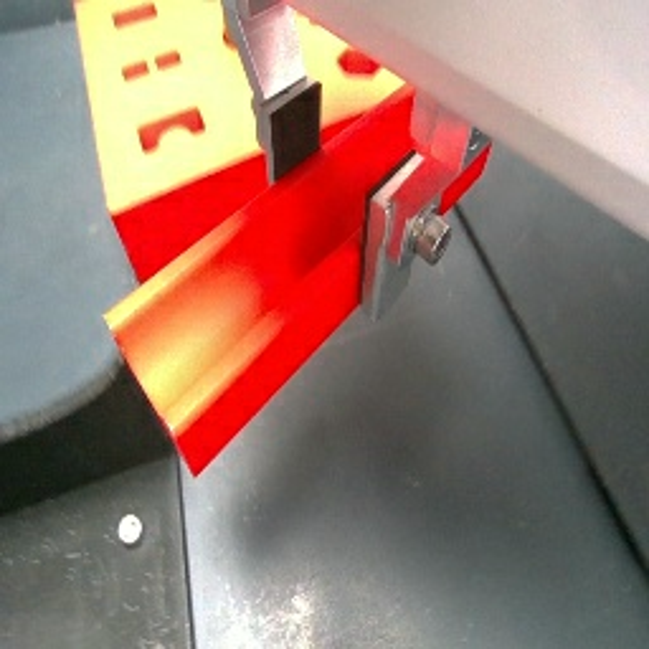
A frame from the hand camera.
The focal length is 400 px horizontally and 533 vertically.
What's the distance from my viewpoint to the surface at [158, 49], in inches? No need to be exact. 12 in.
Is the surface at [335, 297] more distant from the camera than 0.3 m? No
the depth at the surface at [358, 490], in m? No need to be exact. I'd estimate 0.20 m.
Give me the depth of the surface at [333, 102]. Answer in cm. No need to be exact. Close to 27 cm.
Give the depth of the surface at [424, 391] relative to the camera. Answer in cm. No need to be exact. Somewhere near 23 cm.
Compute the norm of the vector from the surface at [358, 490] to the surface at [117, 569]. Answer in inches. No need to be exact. Somewhere around 5 in.
